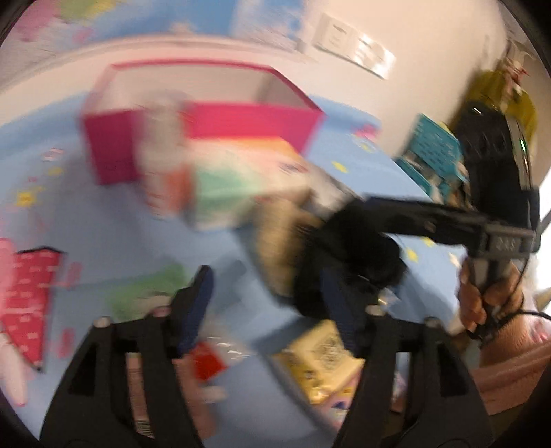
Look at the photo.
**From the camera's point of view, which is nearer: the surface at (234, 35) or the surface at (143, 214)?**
surface at (143, 214)

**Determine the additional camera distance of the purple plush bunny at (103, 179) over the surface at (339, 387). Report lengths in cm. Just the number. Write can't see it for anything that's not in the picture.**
can't see it

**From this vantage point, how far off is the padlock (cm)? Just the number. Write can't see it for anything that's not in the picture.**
can't see it

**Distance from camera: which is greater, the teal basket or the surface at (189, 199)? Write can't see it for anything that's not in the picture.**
teal basket

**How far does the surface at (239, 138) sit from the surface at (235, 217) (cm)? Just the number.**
8.9

